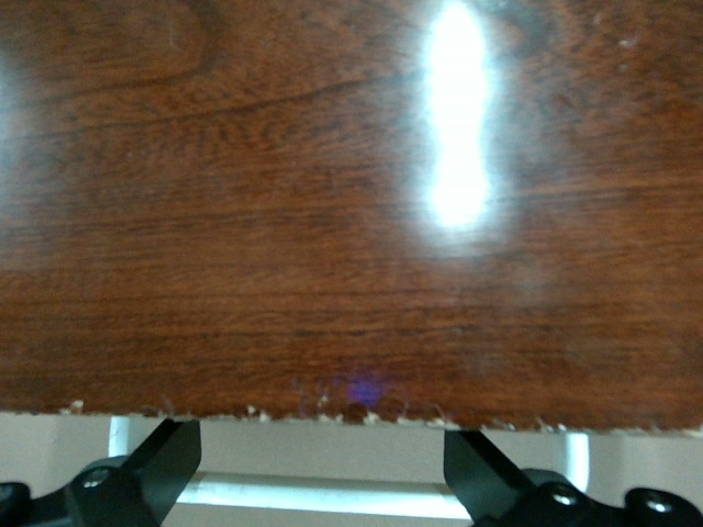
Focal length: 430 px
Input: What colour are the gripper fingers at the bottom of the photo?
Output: The gripper fingers are black.
Input: I need to know which of point x=303, y=199 and the spot at x=330, y=494 is farther from the camera.
Output: spot at x=330, y=494
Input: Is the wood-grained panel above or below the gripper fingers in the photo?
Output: Above
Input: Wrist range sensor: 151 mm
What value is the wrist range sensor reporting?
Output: The wrist range sensor is reporting 151 mm.
Input: How far back from the lens is point x=182, y=462? Answer in centimeters. Number only.
Output: 13.5
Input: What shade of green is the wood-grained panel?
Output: It's brown, not green.
